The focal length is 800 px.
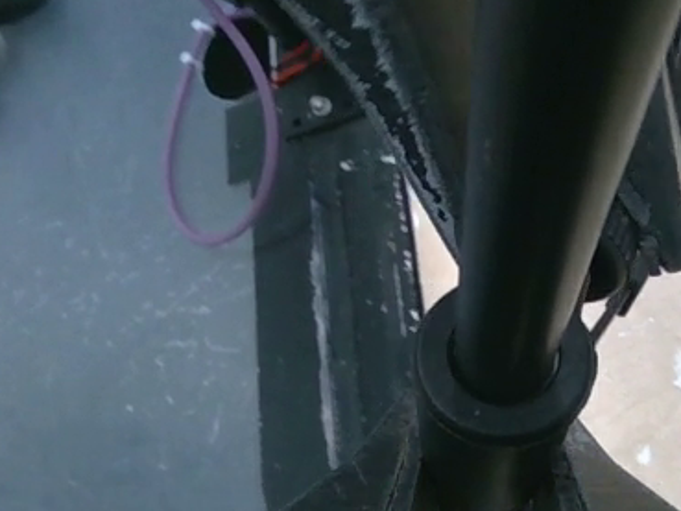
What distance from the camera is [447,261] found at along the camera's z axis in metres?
0.486

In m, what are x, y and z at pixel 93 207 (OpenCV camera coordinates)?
(-0.181, -0.036, 0.653)

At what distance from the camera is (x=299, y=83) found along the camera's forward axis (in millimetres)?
582

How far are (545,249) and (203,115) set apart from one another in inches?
22.91

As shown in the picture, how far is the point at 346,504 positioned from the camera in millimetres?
90

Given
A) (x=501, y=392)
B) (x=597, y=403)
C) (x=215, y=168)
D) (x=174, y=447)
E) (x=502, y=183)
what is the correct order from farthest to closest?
1. (x=215, y=168)
2. (x=174, y=447)
3. (x=597, y=403)
4. (x=501, y=392)
5. (x=502, y=183)

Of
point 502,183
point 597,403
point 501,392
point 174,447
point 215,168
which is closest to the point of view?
point 502,183

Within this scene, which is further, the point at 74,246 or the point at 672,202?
the point at 74,246

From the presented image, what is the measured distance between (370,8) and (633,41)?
44 mm

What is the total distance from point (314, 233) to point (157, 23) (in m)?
0.267

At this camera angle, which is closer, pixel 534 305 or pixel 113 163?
pixel 534 305

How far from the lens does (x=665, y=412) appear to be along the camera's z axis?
1.269 feet

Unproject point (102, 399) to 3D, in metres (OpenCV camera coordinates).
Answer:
(-0.156, 0.097, 0.579)

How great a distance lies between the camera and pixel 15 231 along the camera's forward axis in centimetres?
68.7

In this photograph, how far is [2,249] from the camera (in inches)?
27.07

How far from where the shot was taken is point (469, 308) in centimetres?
8.0

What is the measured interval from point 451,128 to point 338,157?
0.461 metres

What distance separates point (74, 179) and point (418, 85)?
2.039 feet

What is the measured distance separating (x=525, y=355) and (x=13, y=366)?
0.611m

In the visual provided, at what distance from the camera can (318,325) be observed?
0.509 metres

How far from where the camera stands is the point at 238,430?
51.2cm

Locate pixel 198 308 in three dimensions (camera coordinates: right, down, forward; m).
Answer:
(-0.091, 0.036, 0.563)

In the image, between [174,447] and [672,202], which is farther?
[174,447]
